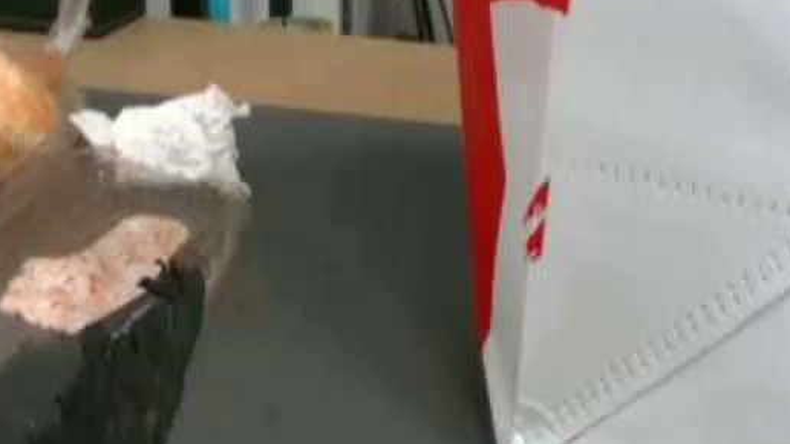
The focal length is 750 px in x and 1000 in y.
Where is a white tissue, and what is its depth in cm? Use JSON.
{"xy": [179, 141], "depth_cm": 47.2}
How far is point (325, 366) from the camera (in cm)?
33.6
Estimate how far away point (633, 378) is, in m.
0.258
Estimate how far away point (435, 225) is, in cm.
46.1
